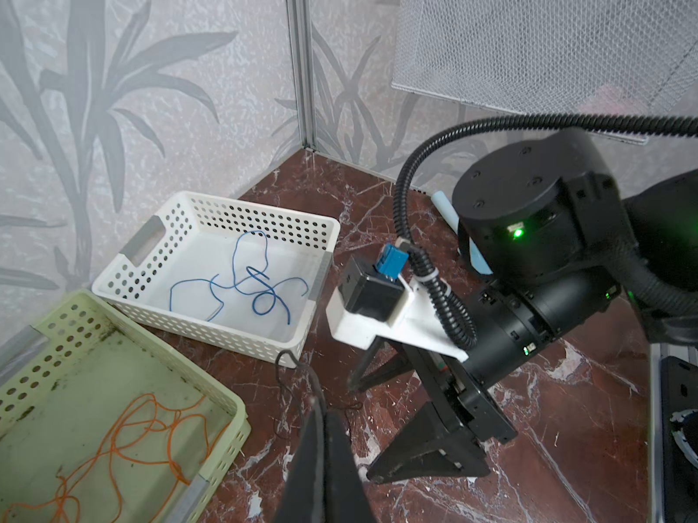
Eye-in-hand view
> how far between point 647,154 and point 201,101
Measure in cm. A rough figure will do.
73 cm.
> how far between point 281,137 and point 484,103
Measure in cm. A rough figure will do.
46 cm.
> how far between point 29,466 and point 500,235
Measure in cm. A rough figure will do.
53 cm.
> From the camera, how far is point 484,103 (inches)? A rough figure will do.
18 in.
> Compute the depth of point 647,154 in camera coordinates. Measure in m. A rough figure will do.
0.49 m.
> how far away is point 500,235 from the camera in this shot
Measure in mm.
172 mm.
